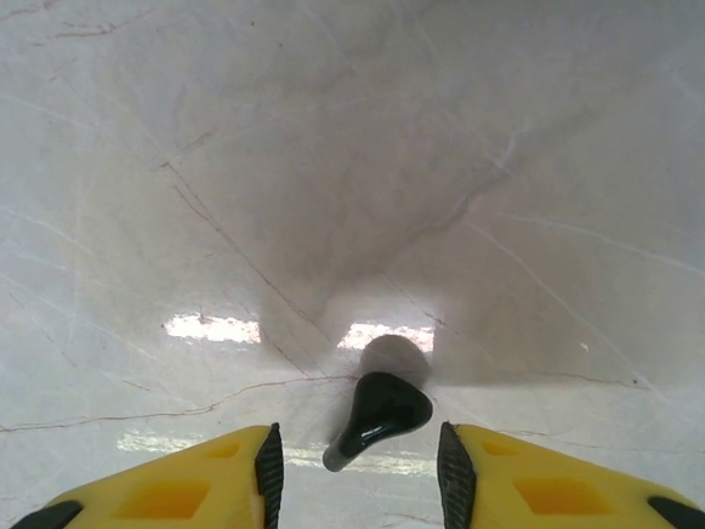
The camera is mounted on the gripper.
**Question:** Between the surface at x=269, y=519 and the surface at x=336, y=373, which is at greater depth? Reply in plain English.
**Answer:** The surface at x=336, y=373 is further away.

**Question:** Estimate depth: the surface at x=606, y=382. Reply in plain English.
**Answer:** Somewhere near 99 millimetres.

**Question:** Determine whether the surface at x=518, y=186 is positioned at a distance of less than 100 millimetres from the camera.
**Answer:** yes

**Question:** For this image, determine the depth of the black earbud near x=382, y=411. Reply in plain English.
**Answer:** Its depth is about 96 millimetres.

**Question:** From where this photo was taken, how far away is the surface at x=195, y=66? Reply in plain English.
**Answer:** It's roughly 81 millimetres from the lens.

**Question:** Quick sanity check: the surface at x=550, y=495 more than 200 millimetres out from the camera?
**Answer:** no

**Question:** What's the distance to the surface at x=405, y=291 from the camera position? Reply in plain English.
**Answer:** About 95 millimetres from the camera.

